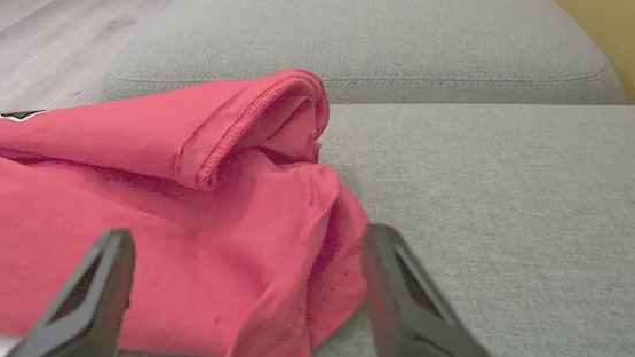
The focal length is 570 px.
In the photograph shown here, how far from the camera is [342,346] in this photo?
0.658 feet

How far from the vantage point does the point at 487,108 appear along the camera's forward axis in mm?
414

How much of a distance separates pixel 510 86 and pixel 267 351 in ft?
1.48

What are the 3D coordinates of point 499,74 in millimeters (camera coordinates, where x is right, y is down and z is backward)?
(168, -96, -559)

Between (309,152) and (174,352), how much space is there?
0.370 feet

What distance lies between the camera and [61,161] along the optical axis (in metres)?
0.25

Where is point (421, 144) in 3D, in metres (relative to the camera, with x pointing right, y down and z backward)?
(0.060, -0.019, -0.342)

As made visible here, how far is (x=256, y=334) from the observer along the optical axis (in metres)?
0.17

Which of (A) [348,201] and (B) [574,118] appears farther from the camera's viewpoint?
(B) [574,118]

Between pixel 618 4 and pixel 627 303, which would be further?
pixel 618 4

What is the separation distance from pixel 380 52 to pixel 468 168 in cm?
29.3

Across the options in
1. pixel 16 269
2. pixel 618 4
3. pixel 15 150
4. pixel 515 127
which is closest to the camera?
pixel 16 269

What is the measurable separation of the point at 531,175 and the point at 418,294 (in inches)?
9.21

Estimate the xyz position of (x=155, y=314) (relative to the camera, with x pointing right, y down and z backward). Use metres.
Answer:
(-0.056, 0.047, -0.188)

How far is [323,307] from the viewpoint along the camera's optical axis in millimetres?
206

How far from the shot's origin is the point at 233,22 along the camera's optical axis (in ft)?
2.13

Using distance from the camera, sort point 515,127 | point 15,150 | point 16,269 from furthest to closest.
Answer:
point 515,127 > point 15,150 > point 16,269

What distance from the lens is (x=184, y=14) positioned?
696 millimetres

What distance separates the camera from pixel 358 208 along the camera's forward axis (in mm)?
226

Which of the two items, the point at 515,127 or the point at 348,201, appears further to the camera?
the point at 515,127

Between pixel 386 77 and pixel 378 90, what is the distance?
1.5 cm

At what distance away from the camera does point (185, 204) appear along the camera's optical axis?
0.24 metres

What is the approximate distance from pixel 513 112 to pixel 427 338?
346 mm
